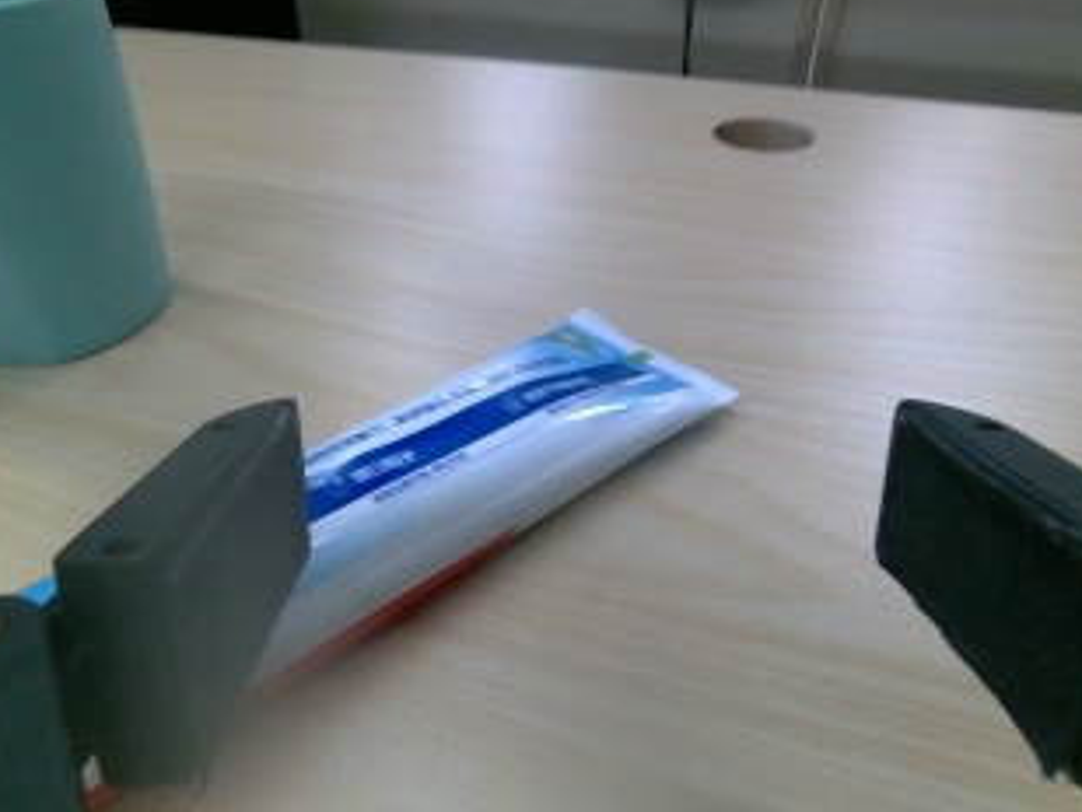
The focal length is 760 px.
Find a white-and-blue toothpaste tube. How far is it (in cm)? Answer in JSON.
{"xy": [449, 470], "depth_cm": 15.8}
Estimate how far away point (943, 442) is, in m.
0.085
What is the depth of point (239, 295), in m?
0.265
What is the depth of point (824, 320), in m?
0.245
